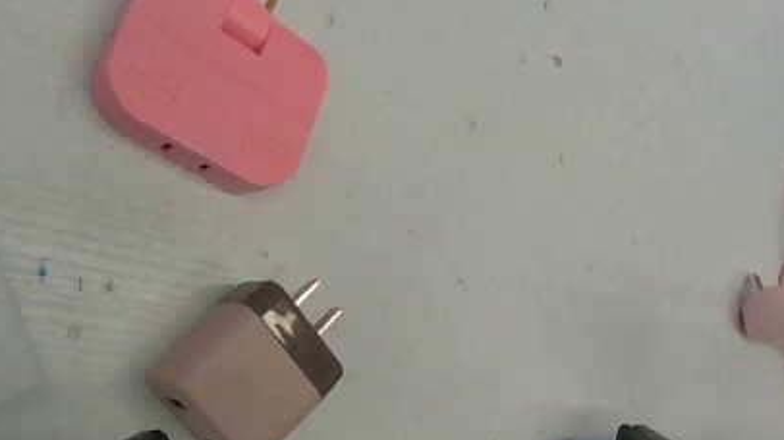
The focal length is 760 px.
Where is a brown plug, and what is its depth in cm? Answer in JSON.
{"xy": [246, 375], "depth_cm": 22.1}
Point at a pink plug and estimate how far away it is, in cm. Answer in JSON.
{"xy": [213, 72], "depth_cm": 22.7}
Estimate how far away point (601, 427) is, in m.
0.371
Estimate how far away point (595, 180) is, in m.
0.374
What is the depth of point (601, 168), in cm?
37.7
